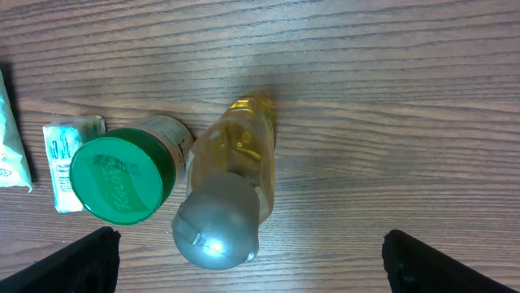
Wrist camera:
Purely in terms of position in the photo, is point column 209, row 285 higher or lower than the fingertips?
lower
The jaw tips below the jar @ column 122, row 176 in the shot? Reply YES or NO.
YES
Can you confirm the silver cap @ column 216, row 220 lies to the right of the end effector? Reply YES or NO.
NO
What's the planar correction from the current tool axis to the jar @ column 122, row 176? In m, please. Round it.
0.09 meters to the left, 0.02 meters down
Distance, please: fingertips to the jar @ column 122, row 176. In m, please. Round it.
~0.12 meters
